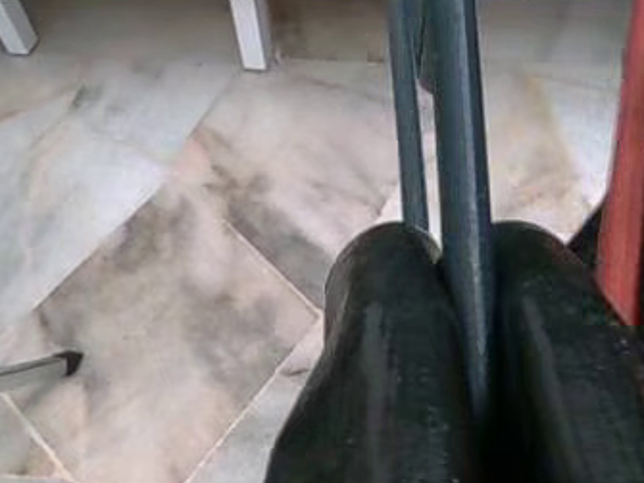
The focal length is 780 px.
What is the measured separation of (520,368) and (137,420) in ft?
2.76

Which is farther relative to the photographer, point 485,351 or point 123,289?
point 123,289

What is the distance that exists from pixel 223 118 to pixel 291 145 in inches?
4.56

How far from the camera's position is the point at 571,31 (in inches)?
44.16

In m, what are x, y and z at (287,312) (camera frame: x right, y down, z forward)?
(-0.040, 0.085, 0.913)

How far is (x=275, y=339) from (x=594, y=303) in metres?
0.83

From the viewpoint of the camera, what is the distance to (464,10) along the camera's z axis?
7.8cm

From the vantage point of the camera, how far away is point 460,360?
6.8 cm

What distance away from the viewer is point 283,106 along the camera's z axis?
1118 mm

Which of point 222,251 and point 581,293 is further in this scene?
point 222,251

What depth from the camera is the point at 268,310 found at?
91.8 centimetres

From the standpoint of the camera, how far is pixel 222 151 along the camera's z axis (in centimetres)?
107.9

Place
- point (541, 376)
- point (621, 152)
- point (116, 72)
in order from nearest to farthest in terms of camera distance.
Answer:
point (541, 376), point (621, 152), point (116, 72)

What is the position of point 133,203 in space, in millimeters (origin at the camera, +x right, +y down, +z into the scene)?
(-249, -50, 1041)

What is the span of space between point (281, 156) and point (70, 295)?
329mm

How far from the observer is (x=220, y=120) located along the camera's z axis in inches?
43.97

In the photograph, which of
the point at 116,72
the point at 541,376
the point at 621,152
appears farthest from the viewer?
the point at 116,72

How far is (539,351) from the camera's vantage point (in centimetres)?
6.6

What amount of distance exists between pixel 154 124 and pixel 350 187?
1.027 feet

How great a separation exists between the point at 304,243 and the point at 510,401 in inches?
35.51

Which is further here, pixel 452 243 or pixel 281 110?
pixel 281 110

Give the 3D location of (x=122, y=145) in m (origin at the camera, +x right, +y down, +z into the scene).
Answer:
(-0.280, -0.133, 1.104)

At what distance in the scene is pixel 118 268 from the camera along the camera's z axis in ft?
3.22
